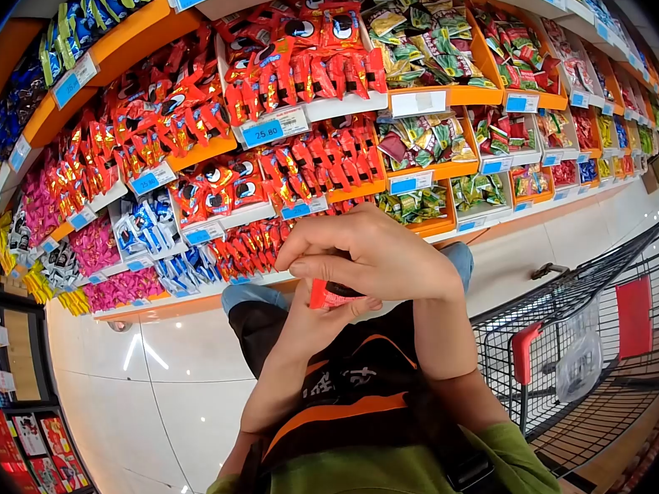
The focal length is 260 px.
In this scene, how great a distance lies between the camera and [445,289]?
0.184 meters

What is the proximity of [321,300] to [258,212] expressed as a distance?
0.305 metres

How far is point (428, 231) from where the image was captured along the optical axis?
67.4cm

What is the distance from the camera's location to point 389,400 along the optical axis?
242 millimetres

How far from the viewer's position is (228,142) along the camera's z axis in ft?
1.049

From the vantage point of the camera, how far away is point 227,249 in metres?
0.606

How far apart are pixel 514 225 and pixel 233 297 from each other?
1451 millimetres

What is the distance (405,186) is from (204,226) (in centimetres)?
40.8

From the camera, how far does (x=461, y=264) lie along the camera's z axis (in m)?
0.579

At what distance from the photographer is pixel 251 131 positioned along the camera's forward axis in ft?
1.035

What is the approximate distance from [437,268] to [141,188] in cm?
44.0

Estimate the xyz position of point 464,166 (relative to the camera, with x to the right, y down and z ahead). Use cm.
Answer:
(27.8, -16.6, 46.0)

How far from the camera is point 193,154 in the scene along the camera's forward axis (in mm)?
327

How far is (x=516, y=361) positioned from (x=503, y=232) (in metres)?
1.175

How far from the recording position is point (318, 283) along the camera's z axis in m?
0.219

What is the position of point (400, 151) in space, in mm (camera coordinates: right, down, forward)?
(138, -182, 458)

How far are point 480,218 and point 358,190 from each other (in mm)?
422

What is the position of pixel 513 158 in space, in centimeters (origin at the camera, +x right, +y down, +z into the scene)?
(40.9, -19.5, 43.8)
